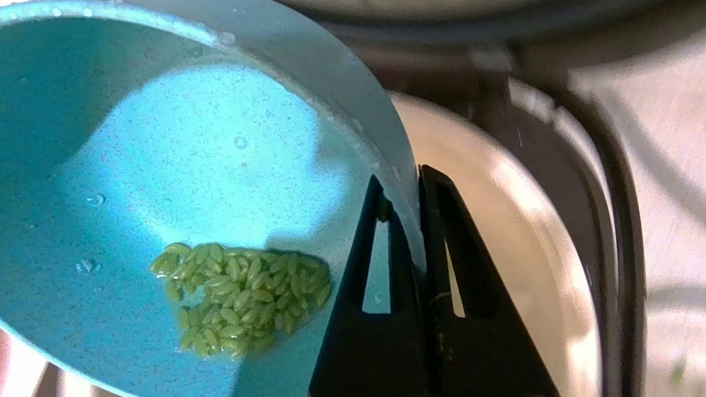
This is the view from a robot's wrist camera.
[INFO] camera depth of the point at column 177, row 120: 15 cm
[INFO] camera depth of the point at column 297, row 127: 15 cm
[INFO] the point at column 259, row 335 distance from viewpoint: 17 cm
